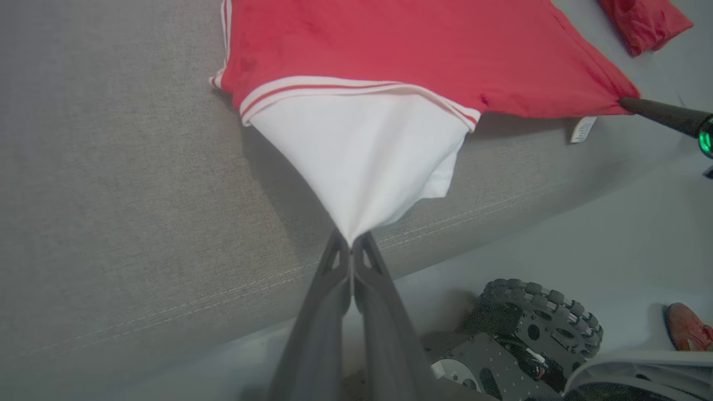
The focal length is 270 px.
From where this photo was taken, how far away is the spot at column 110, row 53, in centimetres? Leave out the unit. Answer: 19.3
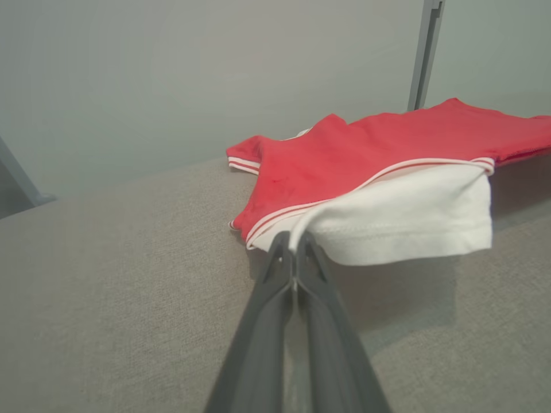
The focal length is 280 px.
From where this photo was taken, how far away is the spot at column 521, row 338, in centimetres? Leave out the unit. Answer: 15.2
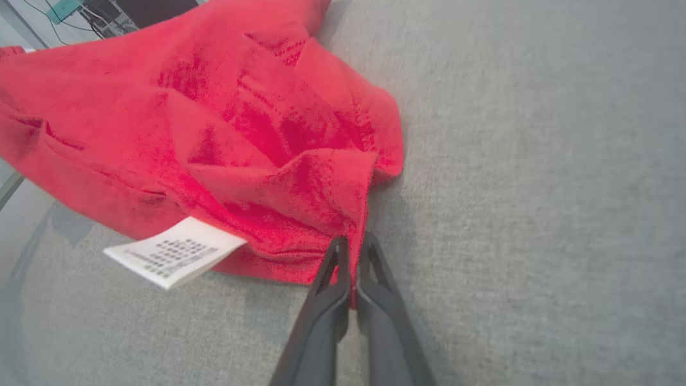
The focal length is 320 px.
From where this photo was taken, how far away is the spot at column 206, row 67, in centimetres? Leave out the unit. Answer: 16.3
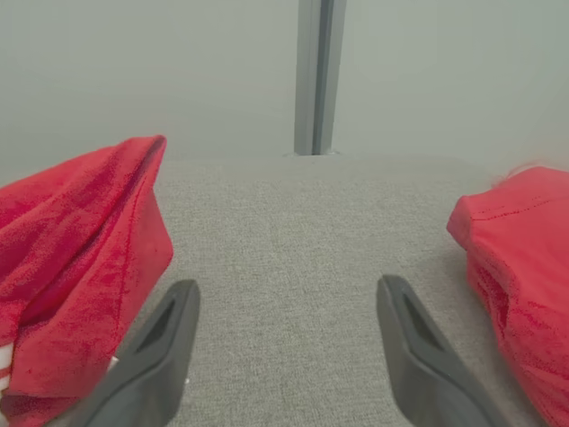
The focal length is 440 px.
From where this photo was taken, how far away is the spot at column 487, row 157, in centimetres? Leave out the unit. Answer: 79.4
